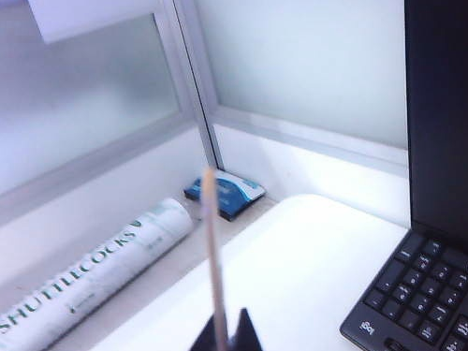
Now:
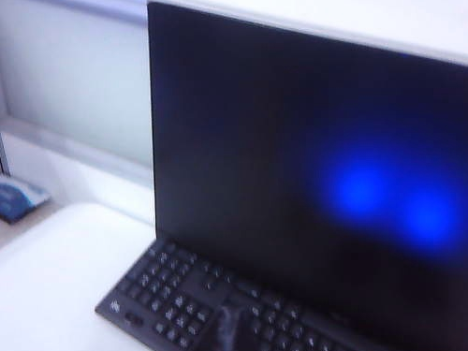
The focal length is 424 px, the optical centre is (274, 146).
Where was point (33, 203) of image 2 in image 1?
[249, 198]
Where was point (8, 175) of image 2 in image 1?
[223, 170]
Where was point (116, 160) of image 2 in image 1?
[338, 138]
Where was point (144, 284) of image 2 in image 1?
[403, 298]
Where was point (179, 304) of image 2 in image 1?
[465, 335]
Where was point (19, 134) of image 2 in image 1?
[230, 123]
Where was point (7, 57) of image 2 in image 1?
[213, 38]
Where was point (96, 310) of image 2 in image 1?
[343, 331]
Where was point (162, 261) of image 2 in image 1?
[423, 266]
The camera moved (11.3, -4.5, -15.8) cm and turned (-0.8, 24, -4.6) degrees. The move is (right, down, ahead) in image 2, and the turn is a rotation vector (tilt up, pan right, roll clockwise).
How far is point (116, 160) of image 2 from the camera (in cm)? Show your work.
Match in image 1: (338, 138)
Lens distortion: small
Corrected for the turn = (338, 138) rotated by (0.8, -24, 4.6) degrees = (158, 130)
Disparity in x = 158 − 116 = 42 px
Pixels from centre = 158 − 274 = -116 px
Depth = (focal length × move right − pixels from centre × move ahead) ÷ disparity = (424 × 11.3 − (-116) × (-15.8)) ÷ 42 = (4791.2 − 1832.8) ÷ 42 = 2958.4 ÷ 42 = 70.4 cm
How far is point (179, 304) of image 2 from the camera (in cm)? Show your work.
Match in image 1: (465, 335)
Lens distortion: small
Corrected for the turn = (465, 335) rotated by (0.8, -24, 4.6) degrees = (262, 319)
Disparity in x = 262 − 179 = 83 px
Pixels from centre = 262 − 274 = -12 px
Depth = (focal length × move right − pixels from centre × move ahead) ÷ disparity = (424 × 11.3 − (-12) × (-15.8)) ÷ 83 = (4791.2 − 189.6) ÷ 83 = 4601.6 ÷ 83 = 55.4 cm
